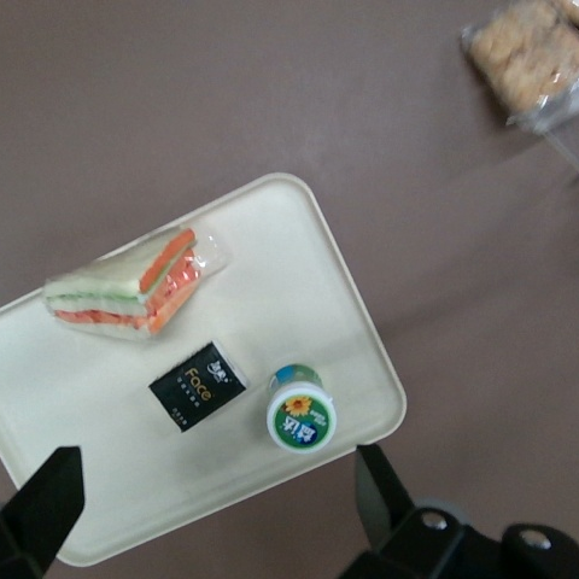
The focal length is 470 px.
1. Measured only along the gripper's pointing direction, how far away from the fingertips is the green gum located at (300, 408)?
19.8 cm
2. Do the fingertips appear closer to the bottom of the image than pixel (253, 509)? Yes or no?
no
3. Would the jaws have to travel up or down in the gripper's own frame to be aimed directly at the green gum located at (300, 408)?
down
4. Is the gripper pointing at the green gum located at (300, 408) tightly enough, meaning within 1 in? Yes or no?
no
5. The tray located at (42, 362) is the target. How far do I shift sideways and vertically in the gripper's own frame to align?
left: 19.5 cm and down: 5.4 cm
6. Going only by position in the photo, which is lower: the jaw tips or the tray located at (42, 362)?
the jaw tips
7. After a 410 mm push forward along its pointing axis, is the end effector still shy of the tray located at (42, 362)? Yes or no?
no
